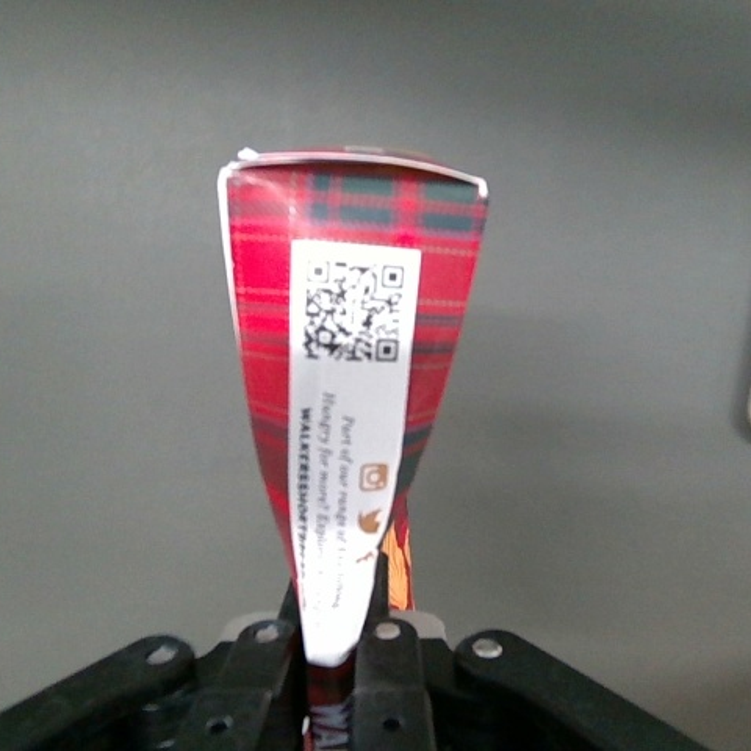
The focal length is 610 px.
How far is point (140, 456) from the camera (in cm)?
49.7
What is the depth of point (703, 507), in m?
0.52
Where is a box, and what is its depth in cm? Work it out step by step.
Pixel: (344, 409)
Opposite edges: (352, 151), (359, 635)
Apparent size = sqrt((359 - 352)**2 + (635 - 151)**2) = 484 px
True size ~ 8.6 cm
Depth = focal length * true size / apparent size = 610 * 8.6 / 484 = 10.8 cm
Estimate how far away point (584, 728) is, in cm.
8.7
